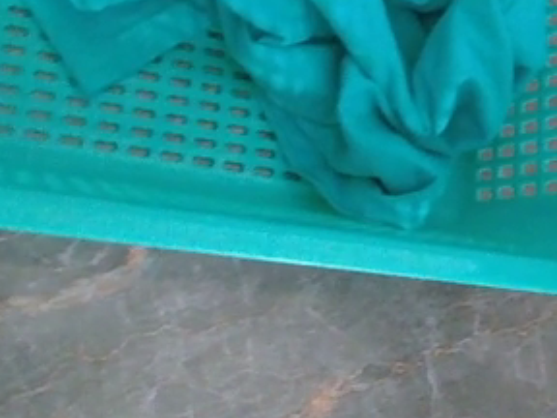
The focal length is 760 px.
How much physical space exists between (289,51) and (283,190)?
69 millimetres

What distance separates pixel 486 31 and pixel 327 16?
0.073 metres

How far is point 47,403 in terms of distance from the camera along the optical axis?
0.323 m

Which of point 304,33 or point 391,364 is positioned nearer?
point 304,33

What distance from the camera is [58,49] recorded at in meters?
0.332

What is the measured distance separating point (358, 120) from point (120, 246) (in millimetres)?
121

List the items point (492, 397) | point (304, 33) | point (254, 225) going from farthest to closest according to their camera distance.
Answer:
point (492, 397)
point (304, 33)
point (254, 225)

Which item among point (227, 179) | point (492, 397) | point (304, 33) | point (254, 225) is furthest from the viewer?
point (492, 397)

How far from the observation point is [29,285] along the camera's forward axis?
325mm

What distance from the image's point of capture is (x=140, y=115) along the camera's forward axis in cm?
35.2

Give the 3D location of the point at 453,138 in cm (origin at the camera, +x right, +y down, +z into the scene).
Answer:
(8.6, -3.5, 37.4)

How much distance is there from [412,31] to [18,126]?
0.197m

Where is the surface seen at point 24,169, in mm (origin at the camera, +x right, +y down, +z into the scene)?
(-109, -17, 325)

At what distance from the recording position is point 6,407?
31.7cm

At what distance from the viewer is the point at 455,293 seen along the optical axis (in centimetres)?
40.0

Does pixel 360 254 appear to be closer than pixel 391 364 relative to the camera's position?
Yes

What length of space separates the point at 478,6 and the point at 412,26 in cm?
5.5

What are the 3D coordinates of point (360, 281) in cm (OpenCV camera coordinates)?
(4.1, 3.5, 38.1)

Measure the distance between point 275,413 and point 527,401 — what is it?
0.467 ft

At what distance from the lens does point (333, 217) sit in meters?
0.361

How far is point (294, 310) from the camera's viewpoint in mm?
367

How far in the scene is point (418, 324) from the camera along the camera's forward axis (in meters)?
0.390

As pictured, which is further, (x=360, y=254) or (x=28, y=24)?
(x=28, y=24)
